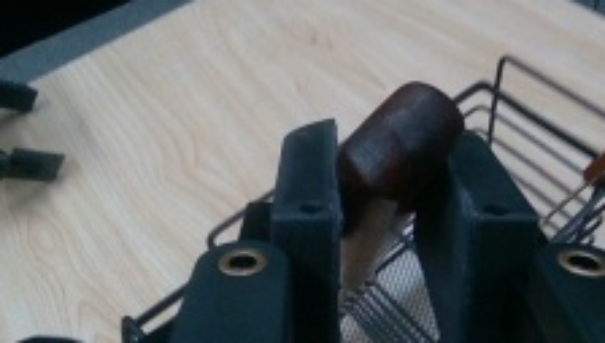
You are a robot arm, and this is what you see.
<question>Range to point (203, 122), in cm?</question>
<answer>48.4 cm</answer>
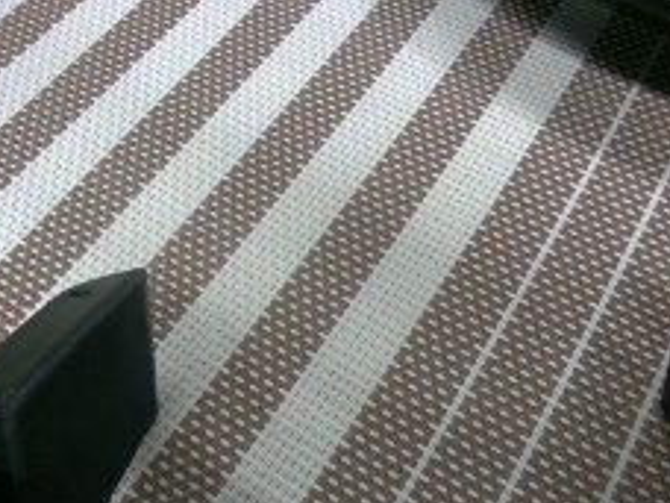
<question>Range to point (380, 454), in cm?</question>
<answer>9.6 cm</answer>
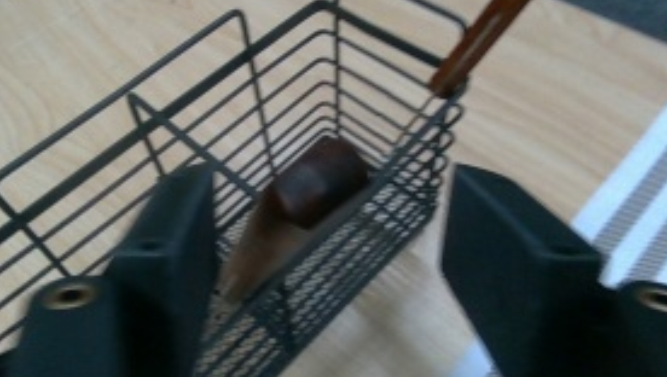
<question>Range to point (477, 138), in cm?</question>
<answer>35.4 cm</answer>
